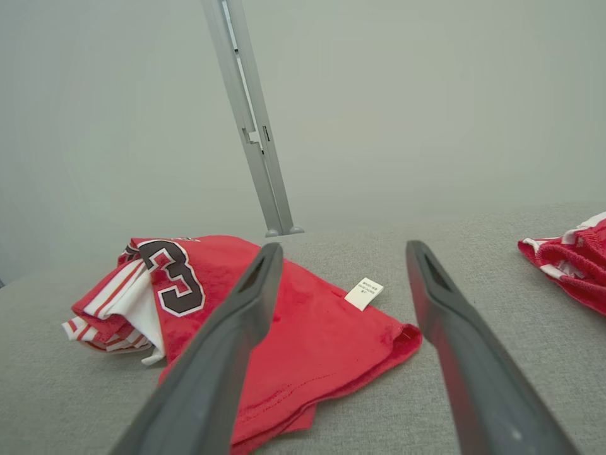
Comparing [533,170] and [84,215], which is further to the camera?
[84,215]

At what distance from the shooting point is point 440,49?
23.41 inches

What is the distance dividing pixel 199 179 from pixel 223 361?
79.3 centimetres

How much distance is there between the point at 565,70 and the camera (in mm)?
568

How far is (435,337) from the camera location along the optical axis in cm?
8.0

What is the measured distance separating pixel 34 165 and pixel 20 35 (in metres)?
0.317

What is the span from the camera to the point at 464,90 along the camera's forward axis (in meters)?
0.618

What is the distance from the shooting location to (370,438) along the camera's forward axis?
7.74 inches

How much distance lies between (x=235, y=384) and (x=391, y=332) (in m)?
0.190

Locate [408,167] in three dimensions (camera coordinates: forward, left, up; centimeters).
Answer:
(70.5, -24.4, 13.8)

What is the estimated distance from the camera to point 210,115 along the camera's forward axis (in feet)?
2.412

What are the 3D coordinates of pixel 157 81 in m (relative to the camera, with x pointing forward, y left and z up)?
(0.720, 0.324, 0.325)

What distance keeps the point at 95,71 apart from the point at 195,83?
23.6 centimetres

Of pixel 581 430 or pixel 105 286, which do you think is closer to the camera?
pixel 581 430

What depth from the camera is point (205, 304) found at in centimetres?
29.2

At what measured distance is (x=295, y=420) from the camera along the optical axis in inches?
8.02

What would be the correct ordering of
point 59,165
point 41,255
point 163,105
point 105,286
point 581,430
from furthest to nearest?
1. point 41,255
2. point 59,165
3. point 163,105
4. point 105,286
5. point 581,430

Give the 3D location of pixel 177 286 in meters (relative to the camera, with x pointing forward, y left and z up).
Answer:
(0.298, 0.115, -0.055)

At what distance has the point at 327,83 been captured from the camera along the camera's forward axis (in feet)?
2.165

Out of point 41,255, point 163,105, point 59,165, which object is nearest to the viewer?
point 163,105

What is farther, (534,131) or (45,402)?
(534,131)

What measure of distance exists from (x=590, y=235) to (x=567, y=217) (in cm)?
16.0

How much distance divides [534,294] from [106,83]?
0.902 metres
